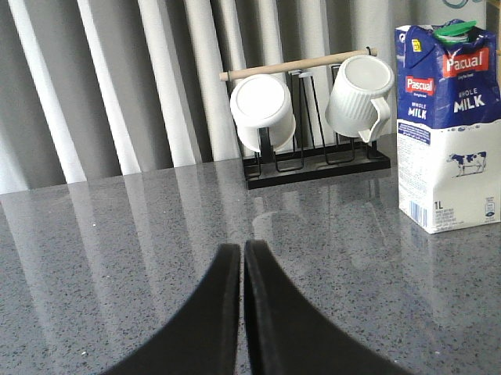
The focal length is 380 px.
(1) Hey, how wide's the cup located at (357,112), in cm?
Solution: I'd put it at 8.3 centimeters.
